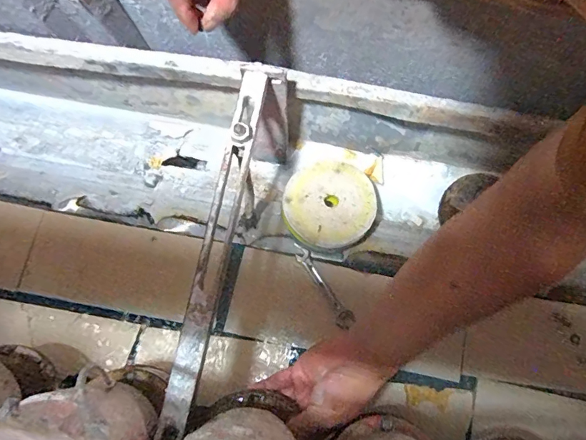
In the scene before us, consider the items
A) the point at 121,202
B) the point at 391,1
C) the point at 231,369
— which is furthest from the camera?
the point at 121,202

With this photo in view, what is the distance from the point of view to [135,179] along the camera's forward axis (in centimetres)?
63.1

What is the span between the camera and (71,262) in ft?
1.933

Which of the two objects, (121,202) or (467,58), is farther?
(121,202)

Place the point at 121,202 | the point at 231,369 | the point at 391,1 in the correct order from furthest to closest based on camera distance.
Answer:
the point at 121,202 > the point at 231,369 > the point at 391,1

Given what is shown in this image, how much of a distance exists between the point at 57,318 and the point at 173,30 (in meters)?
0.417

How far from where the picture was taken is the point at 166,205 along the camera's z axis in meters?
0.611

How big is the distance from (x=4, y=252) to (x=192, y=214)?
0.803 ft

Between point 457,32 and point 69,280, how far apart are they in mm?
574

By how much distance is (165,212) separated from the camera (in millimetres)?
607

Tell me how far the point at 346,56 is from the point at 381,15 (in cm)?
9.9

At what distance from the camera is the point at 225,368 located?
0.540 metres

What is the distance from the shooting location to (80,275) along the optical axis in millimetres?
587

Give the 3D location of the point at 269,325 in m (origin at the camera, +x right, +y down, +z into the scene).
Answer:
(-0.030, 0.136, 0.558)

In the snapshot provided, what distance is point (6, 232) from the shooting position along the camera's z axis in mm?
598

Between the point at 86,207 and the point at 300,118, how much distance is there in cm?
31.6

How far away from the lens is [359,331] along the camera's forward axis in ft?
1.741

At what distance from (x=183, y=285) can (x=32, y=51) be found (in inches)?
12.94

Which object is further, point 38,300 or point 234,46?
point 234,46

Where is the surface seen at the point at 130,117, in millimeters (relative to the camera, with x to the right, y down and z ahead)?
(-236, -149, 654)

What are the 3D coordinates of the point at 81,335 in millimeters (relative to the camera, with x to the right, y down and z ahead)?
(-266, 147, 563)

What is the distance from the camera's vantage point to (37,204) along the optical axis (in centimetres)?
61.0
